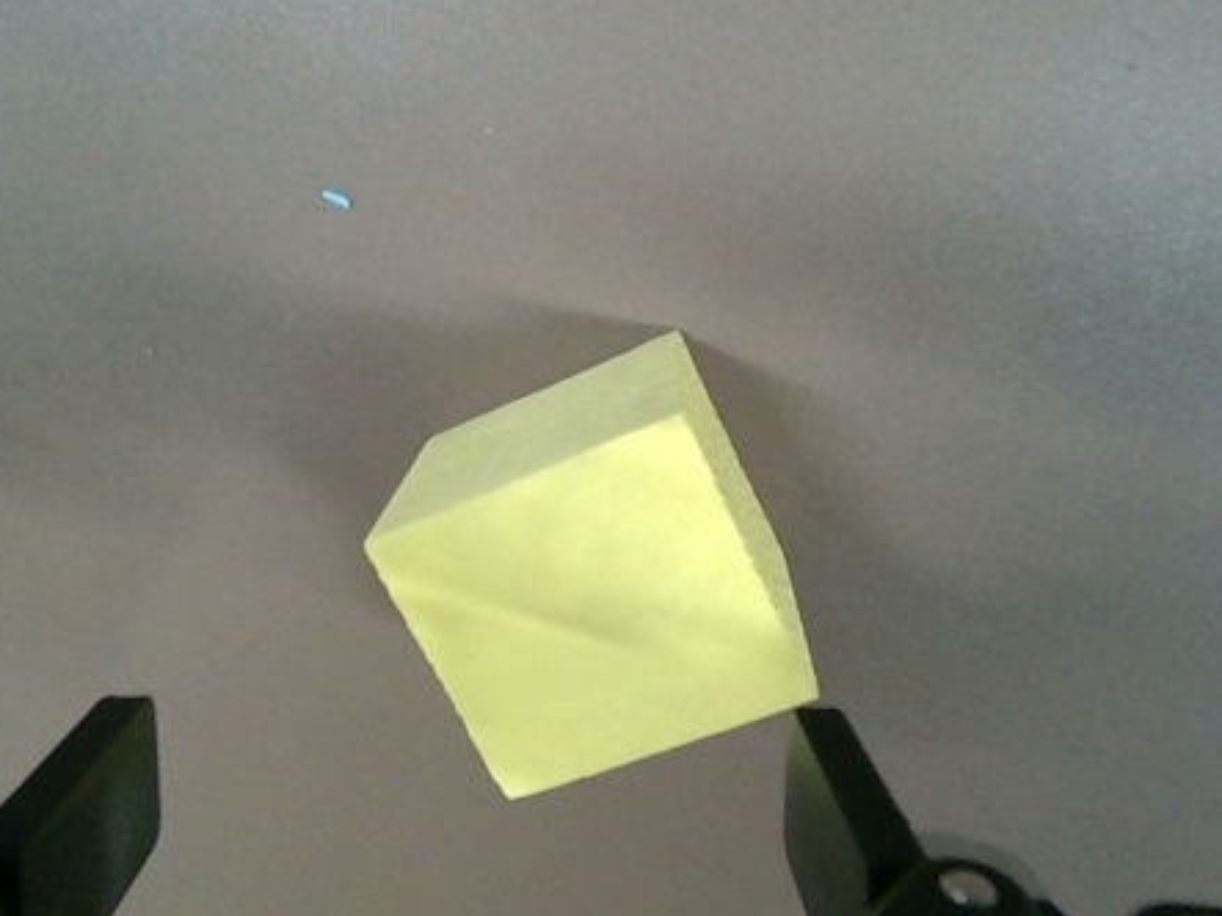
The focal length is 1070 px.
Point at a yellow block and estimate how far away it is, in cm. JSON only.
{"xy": [577, 553], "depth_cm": 19.1}
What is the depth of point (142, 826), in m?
0.14
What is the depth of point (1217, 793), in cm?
25.0
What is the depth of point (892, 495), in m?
0.24
